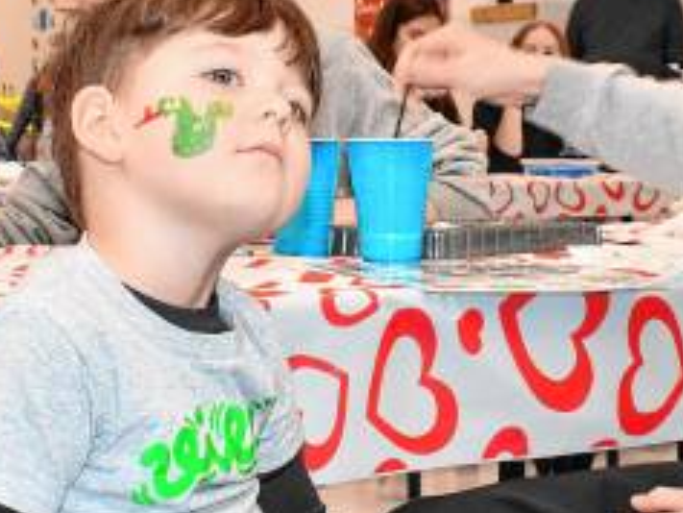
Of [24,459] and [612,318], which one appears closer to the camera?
[24,459]

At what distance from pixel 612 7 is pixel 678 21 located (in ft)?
1.08

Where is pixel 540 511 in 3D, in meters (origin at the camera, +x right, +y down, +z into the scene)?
(0.17, 0.22, 1.45)

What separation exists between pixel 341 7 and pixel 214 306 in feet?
34.7

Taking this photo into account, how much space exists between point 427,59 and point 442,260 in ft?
0.70

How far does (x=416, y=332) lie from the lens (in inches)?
64.0

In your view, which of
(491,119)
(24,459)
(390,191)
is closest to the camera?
(24,459)

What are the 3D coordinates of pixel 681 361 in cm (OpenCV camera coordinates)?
(35, 11, 178)

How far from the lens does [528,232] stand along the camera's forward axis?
74.1 inches

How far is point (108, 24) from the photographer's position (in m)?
1.32

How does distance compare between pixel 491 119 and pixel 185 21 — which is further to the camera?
pixel 491 119

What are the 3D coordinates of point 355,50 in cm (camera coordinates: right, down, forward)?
(2, -29, 238)

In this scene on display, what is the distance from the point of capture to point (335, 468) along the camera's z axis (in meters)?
1.61

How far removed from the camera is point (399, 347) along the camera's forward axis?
1.62 meters

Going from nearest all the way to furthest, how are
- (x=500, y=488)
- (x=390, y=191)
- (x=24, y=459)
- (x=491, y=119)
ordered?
(x=24, y=459), (x=500, y=488), (x=390, y=191), (x=491, y=119)

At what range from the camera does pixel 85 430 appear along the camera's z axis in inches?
45.4

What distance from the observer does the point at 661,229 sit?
2239 millimetres

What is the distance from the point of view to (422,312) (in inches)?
63.9

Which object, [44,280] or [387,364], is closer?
[44,280]

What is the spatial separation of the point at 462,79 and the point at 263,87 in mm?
510

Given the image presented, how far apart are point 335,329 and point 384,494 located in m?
2.53

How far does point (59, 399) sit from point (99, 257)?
6.2 inches

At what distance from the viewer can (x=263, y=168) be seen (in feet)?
4.12
